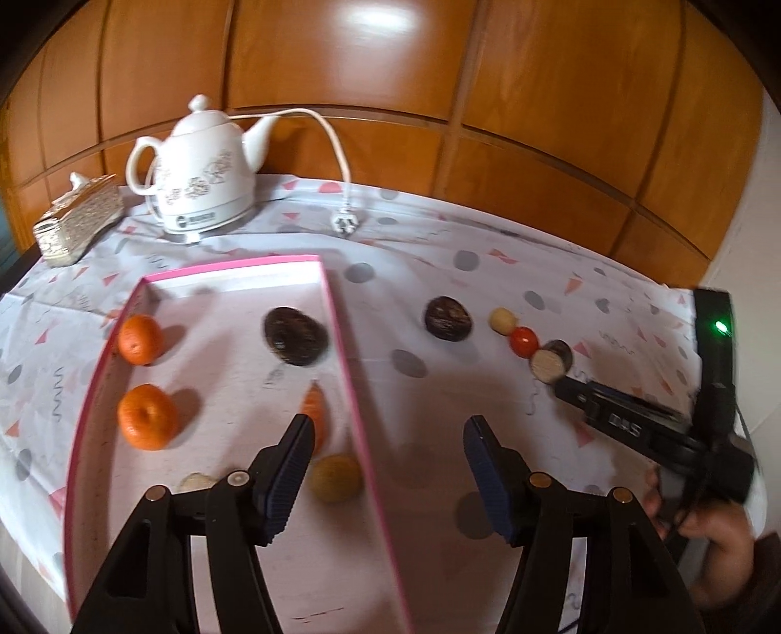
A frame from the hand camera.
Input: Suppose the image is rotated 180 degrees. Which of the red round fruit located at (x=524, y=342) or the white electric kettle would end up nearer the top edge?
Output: the red round fruit
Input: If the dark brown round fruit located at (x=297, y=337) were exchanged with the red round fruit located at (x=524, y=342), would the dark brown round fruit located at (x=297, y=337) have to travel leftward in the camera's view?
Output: no
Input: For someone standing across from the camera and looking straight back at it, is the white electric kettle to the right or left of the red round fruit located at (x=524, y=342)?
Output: right
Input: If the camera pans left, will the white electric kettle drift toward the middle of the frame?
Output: yes
